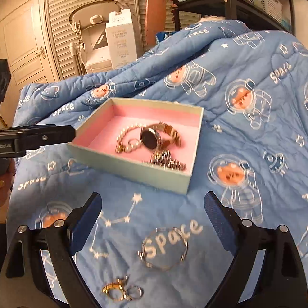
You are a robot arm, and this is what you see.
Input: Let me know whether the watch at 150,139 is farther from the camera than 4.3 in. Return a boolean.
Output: True
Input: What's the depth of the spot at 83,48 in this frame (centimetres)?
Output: 89.5 cm
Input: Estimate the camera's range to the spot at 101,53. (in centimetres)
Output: 100.6 cm
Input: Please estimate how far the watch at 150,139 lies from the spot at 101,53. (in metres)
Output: 1.248 m
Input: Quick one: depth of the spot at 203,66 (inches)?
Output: 9.4 in
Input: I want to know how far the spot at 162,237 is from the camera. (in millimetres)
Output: 148 mm
